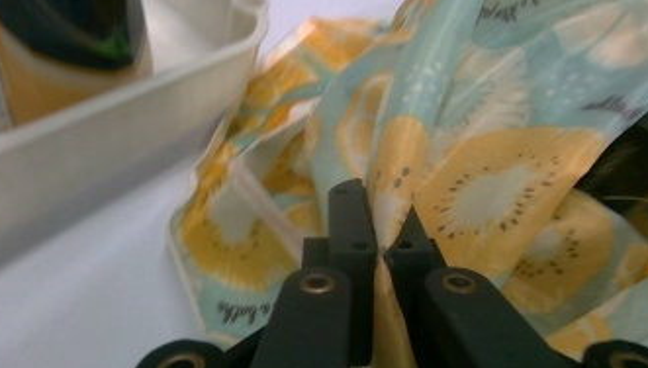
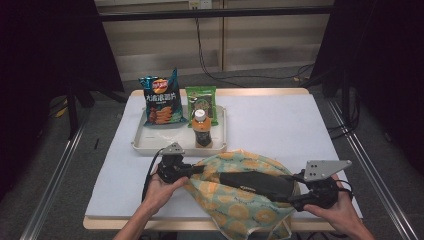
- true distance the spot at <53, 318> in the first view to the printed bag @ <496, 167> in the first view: 136 millimetres.
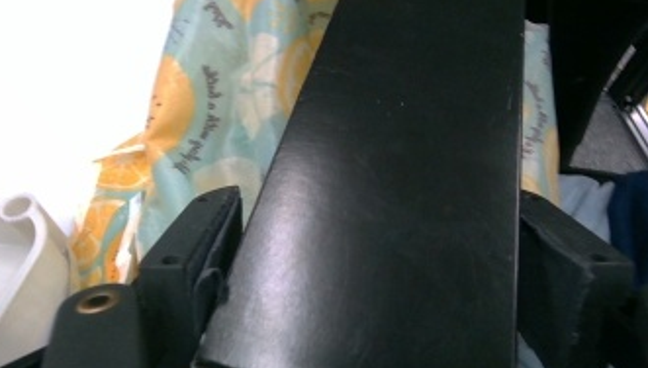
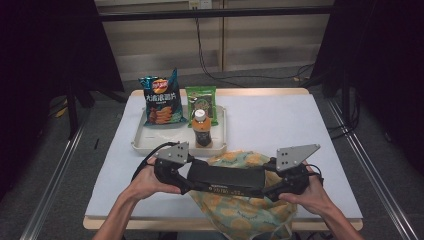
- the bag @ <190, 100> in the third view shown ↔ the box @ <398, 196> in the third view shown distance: 111 millimetres.
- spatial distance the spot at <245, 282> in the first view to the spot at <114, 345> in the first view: 44 millimetres.
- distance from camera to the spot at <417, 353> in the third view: 63 millimetres.
